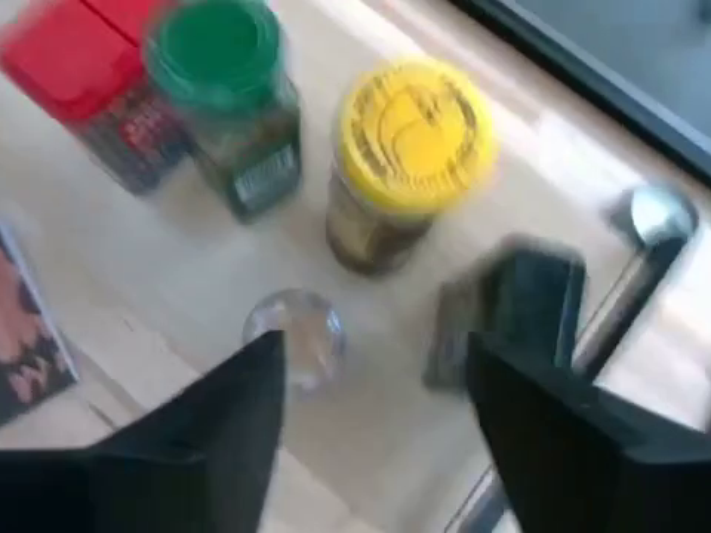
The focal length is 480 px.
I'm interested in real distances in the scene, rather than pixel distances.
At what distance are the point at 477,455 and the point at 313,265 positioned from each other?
0.649 ft

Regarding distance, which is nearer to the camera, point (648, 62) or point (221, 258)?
point (221, 258)

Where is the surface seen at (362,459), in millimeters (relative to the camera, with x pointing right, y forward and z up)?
(5, 368, -148)

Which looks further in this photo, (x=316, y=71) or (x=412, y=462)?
(x=316, y=71)

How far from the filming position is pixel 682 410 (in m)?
0.400

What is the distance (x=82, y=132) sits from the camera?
0.183 meters

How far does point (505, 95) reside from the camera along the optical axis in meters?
0.447

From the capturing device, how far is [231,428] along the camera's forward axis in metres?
0.066

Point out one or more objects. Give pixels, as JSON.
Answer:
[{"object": "tin", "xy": [513, 310]}, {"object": "yellow-topped jar", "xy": [415, 141]}, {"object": "glass jar", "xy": [294, 339]}]

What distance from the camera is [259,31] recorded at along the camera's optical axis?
0.138 m

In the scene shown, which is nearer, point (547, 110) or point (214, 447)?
point (214, 447)

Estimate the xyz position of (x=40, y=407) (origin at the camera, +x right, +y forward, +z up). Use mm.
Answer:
(-239, 351, -107)

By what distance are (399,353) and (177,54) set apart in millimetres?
296

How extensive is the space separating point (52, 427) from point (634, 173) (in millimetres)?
530

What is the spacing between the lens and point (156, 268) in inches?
15.06

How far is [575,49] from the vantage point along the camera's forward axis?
0.453 m

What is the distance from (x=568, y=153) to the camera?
1.445ft

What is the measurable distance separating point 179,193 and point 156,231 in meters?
0.038
